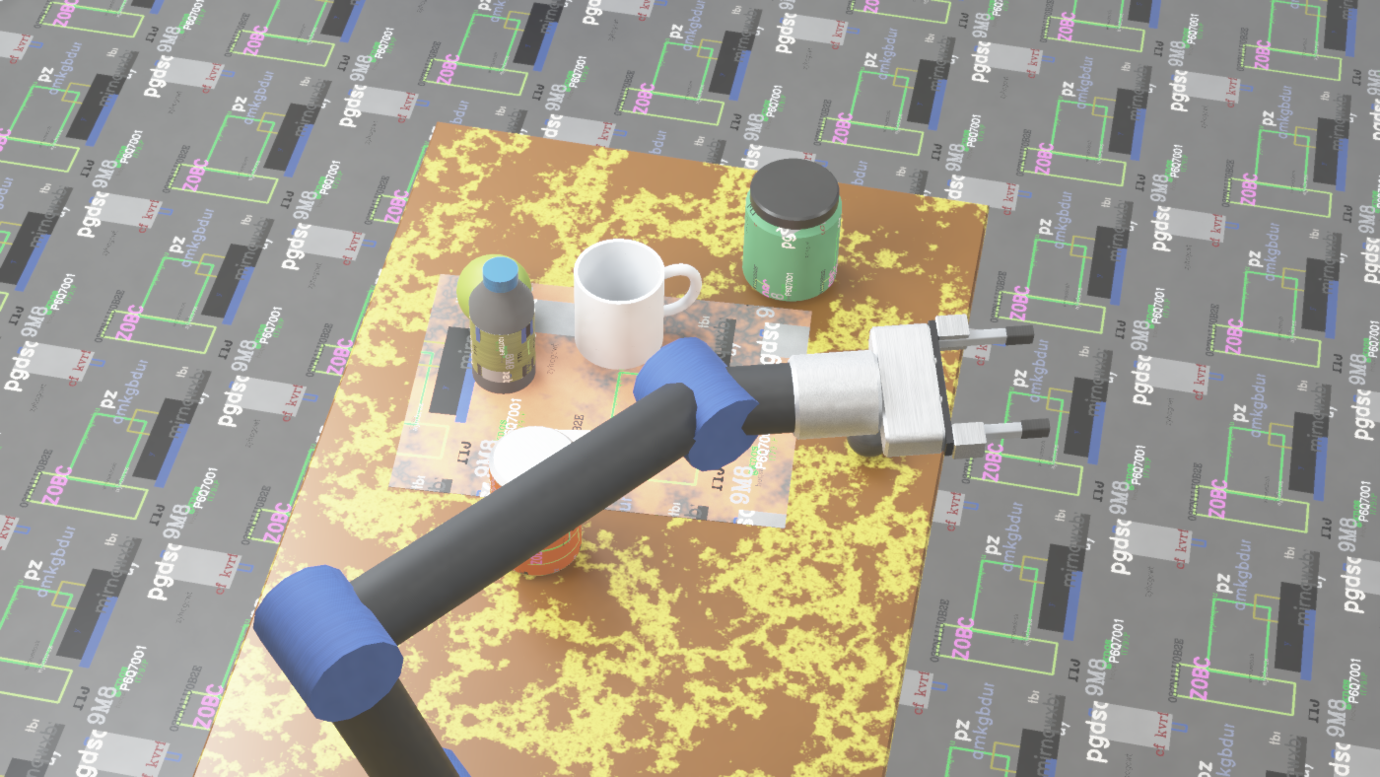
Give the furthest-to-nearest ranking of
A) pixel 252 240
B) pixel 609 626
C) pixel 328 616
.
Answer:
pixel 252 240 > pixel 609 626 > pixel 328 616

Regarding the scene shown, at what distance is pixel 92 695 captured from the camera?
3414 millimetres

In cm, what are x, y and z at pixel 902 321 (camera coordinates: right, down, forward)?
(18.9, -5.9, 263.4)

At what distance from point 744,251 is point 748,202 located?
0.055m

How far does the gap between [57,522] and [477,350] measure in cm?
121.5

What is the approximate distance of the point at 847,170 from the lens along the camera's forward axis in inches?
158.54

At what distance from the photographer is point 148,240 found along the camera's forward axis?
12.824ft

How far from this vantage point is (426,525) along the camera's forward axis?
8.093 ft

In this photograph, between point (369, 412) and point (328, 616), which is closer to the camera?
point (328, 616)

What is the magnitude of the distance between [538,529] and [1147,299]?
1.968 meters

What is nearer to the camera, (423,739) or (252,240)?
(423,739)

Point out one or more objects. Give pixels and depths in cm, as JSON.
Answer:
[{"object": "mug", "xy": [624, 302], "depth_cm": 252.8}, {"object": "jar", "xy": [792, 230], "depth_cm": 258.1}]

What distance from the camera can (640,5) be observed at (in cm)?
424.6

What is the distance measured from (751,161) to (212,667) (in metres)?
1.076

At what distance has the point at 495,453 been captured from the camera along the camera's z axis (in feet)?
7.796

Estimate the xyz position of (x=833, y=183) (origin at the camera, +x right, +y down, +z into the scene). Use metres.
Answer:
(0.126, -0.180, 2.599)

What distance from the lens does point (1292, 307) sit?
387.2 cm

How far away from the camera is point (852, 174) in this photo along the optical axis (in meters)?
4.022
